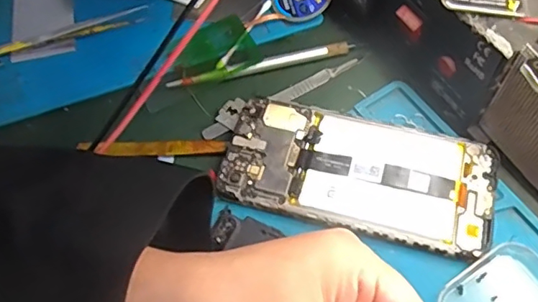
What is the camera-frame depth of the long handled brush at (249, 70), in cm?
36.6
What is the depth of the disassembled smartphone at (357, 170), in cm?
31.7
